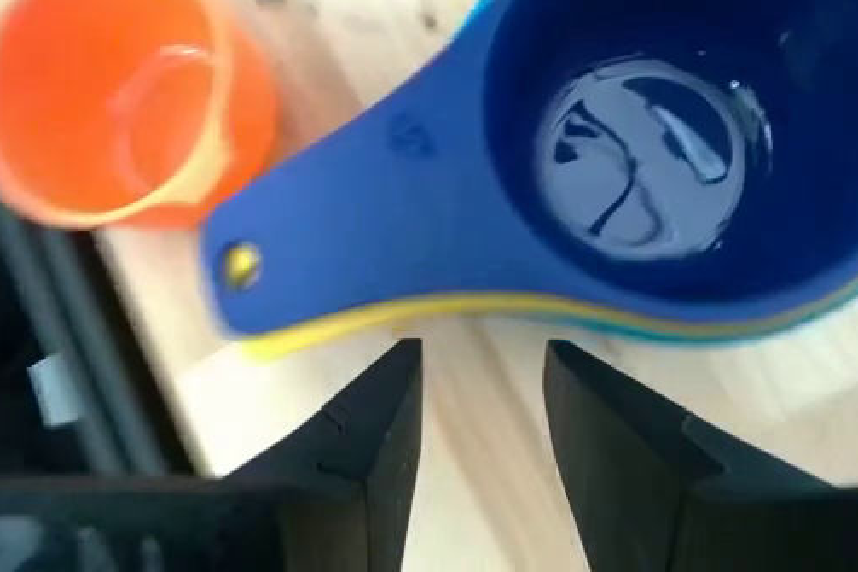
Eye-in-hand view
* **remaining stroke from the fingertips to the small orange plastic cup at pixel (101, 101):** 0.079 m
* **TCP line-up move for the small orange plastic cup at pixel (101, 101):** 0.111 m to the left / 0.043 m up
